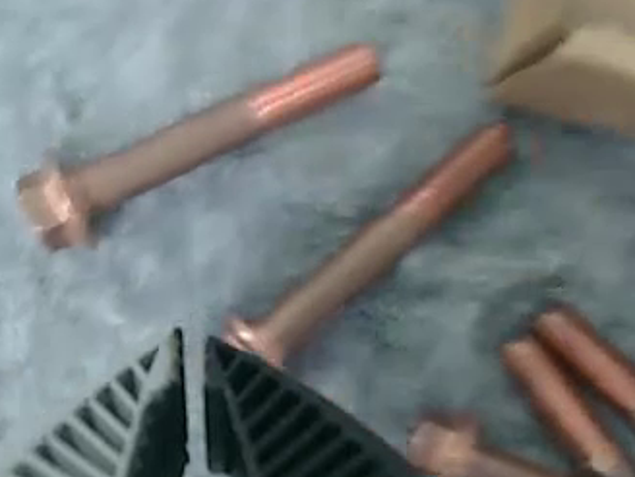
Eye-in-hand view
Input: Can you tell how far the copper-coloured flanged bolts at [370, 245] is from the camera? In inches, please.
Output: 6.3 in
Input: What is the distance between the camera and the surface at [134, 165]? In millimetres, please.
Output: 153 mm
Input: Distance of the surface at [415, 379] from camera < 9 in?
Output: yes
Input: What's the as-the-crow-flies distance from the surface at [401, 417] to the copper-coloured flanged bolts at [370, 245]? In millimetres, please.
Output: 35 mm
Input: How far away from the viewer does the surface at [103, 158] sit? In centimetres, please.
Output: 15.5 cm
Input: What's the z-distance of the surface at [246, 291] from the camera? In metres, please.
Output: 0.164 m
